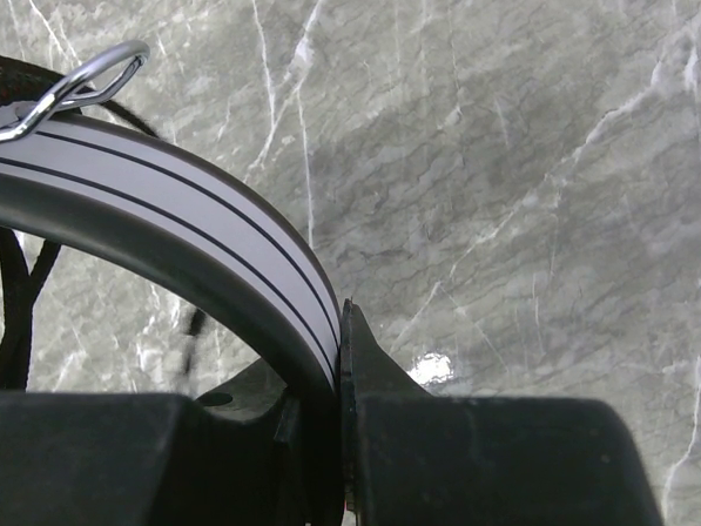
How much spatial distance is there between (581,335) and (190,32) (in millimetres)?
319

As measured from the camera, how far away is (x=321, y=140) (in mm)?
297

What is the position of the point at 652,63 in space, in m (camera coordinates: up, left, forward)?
(0.106, -0.160, 0.241)

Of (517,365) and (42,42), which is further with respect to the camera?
(42,42)

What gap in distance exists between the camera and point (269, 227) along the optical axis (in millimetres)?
96

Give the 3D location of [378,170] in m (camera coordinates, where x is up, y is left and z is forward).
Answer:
(0.058, -0.018, 0.290)

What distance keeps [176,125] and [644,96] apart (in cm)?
29.2

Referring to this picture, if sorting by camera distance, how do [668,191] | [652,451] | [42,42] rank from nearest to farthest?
[668,191] < [652,451] < [42,42]

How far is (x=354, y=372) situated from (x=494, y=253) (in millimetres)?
209

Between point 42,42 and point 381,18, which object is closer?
point 381,18

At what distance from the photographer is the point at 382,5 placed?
275 mm

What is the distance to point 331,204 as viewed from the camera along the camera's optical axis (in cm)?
30.1

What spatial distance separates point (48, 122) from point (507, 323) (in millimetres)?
256

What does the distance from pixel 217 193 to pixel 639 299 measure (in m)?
0.256

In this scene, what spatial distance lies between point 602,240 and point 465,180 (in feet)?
0.276

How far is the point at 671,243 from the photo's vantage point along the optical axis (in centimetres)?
25.0

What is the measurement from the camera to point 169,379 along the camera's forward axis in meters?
0.357

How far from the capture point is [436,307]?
11.47 inches

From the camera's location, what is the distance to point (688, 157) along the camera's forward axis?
9.55 inches

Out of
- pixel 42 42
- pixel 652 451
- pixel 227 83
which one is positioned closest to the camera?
pixel 652 451

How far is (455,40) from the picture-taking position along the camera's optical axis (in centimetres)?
26.7

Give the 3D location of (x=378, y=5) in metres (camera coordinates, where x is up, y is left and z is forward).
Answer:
(0.156, -0.017, 0.276)
